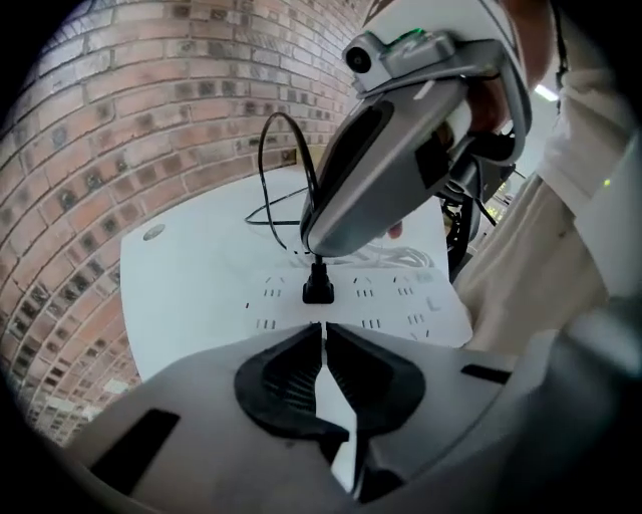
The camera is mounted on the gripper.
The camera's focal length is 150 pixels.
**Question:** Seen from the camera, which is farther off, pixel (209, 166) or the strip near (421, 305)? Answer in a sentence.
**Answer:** When pixel (209, 166) and the strip near (421, 305) are compared by camera distance, the farther is pixel (209, 166).

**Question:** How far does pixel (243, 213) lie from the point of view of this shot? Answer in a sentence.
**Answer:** Seen from the camera, pixel (243, 213) lies at a depth of 28.6 cm.

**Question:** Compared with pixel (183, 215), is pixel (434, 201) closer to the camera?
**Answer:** no

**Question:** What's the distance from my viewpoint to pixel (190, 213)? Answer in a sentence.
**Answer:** Measured from the camera, pixel (190, 213) is 27.9 cm away.

